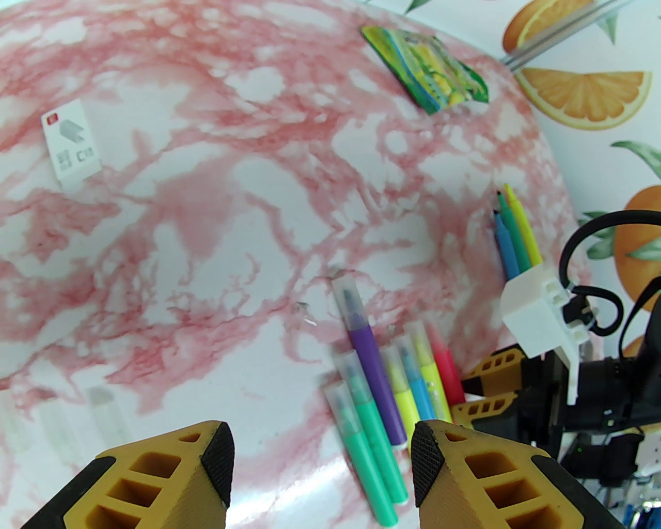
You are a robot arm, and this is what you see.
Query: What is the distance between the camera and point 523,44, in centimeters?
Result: 53.7
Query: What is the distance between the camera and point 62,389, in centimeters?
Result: 14.1
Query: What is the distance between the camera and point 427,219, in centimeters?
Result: 30.0
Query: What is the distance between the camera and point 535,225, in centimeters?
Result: 41.6
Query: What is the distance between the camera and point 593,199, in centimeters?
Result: 54.5
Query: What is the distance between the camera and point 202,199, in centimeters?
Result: 20.7
